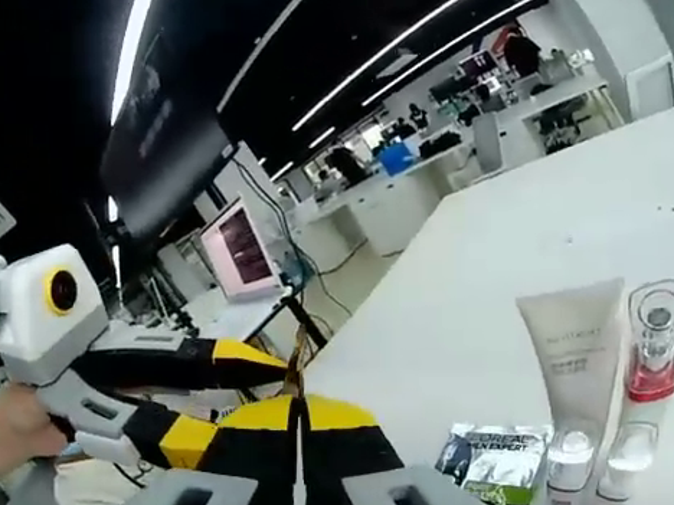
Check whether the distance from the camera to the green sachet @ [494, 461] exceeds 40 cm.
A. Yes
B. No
B
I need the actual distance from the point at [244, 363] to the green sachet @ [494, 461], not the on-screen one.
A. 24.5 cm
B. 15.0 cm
A
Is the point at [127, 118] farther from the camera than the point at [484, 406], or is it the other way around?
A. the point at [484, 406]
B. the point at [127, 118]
B
